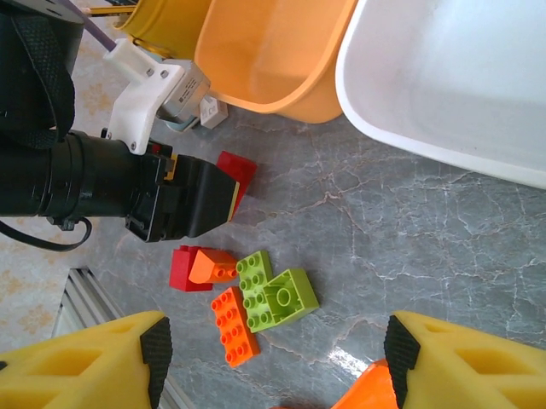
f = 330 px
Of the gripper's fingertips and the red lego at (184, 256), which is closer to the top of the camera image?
The red lego at (184, 256)
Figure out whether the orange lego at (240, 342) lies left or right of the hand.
Left
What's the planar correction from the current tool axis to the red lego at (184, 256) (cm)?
9.1 centimetres to the left, 11.9 centimetres down
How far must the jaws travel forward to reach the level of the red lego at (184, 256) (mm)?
202 millimetres
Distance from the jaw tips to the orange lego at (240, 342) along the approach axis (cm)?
13.8 centimetres
